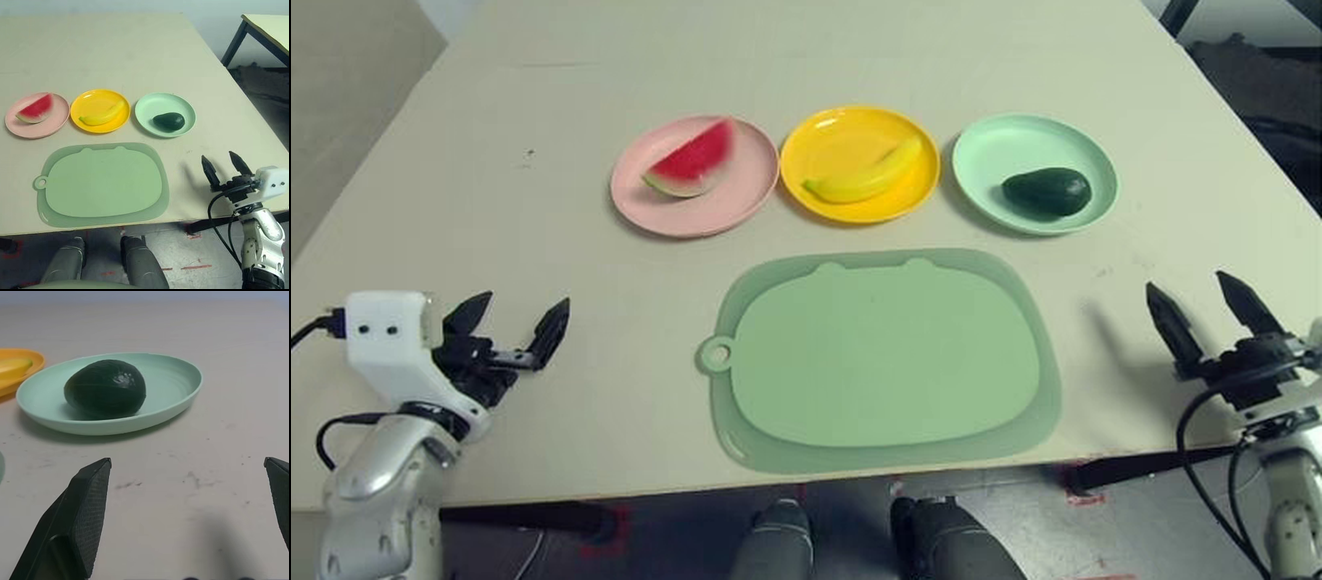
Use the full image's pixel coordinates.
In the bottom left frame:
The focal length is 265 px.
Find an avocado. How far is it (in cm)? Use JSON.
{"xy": [104, 388], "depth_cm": 21.2}
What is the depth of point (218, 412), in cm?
25.8
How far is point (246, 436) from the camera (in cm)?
22.5
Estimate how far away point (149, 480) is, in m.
0.19
